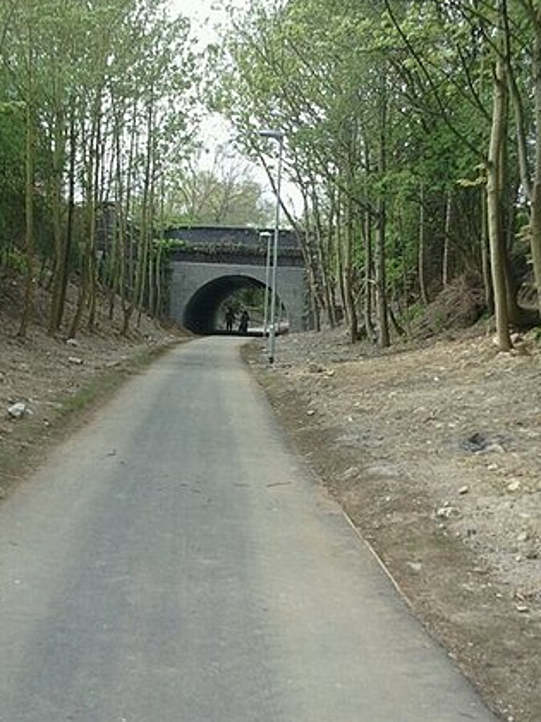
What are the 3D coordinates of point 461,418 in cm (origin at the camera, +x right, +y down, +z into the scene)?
(254, 77, 1255)

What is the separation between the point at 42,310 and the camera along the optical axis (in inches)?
1278

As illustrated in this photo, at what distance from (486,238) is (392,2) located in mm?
6464

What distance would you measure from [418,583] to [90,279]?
26.3 meters

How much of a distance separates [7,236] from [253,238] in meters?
35.3

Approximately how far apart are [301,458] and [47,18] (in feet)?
44.9

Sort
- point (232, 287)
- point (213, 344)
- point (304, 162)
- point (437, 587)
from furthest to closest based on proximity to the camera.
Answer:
point (232, 287), point (213, 344), point (304, 162), point (437, 587)

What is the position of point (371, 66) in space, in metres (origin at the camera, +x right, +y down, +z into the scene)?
(2.50, -7.27, 23.31)

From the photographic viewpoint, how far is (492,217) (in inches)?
681

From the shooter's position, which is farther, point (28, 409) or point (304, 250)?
point (304, 250)

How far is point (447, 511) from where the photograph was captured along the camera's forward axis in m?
7.85

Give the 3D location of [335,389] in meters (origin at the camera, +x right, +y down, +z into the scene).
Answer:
(1.32, 0.58, 18.96)

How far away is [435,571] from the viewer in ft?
21.4

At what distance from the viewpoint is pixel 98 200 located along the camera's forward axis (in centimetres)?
3259

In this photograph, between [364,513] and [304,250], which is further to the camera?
[304,250]

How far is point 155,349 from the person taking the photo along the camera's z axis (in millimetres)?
34408

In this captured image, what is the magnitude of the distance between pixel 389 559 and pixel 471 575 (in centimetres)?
79

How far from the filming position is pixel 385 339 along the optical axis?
27.5m

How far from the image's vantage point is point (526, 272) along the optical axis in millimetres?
23727

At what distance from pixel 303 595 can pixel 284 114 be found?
25.5 metres

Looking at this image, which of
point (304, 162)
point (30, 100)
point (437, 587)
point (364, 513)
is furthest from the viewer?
point (304, 162)

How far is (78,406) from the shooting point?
1549cm

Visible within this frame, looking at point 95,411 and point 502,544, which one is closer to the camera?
point 502,544
